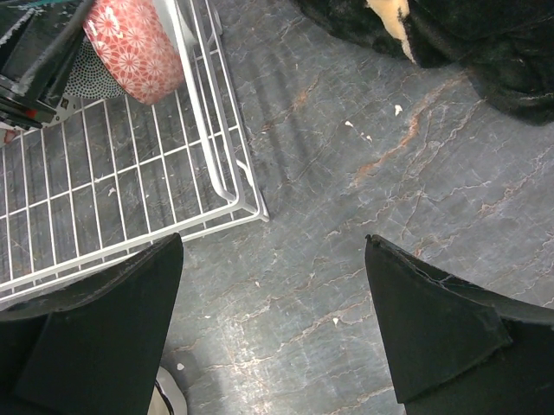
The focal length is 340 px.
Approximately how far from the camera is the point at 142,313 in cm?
10.5

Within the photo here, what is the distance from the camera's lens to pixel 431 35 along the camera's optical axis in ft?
0.775

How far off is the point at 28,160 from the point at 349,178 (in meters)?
0.387

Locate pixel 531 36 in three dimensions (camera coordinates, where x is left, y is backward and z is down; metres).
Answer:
(-0.182, -0.240, -0.123)

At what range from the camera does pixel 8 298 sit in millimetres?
381

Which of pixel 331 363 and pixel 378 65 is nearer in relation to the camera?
pixel 331 363

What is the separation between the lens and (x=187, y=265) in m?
0.343

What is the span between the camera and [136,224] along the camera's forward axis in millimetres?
364

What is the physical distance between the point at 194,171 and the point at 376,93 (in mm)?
202

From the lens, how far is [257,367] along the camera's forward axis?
0.310m

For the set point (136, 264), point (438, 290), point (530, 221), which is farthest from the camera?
point (530, 221)

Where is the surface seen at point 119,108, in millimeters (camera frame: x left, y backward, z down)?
(186, -396, -118)

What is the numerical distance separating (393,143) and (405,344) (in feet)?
0.810

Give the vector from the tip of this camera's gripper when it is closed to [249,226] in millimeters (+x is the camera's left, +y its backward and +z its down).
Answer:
(25, -186, 0)

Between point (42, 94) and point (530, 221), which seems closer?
point (42, 94)

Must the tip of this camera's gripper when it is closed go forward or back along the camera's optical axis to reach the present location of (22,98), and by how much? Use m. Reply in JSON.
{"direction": "forward", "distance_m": 0.052}

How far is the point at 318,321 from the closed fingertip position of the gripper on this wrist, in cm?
18.2

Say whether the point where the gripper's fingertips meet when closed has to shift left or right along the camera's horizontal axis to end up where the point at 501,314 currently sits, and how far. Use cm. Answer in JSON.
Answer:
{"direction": "right", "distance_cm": 4.6}

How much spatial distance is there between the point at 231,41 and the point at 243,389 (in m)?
0.361

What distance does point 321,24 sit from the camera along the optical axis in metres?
0.299

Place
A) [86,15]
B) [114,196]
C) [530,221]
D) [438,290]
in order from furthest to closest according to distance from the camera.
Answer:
1. [114,196]
2. [530,221]
3. [86,15]
4. [438,290]

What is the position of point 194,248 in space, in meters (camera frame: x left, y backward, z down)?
(0.084, -0.344, 0.041)

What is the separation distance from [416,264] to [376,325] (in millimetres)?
208

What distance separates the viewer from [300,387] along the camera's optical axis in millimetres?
299

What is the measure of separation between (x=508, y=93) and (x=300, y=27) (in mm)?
211

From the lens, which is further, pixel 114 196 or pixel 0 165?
pixel 0 165

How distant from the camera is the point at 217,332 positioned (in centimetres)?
32.4
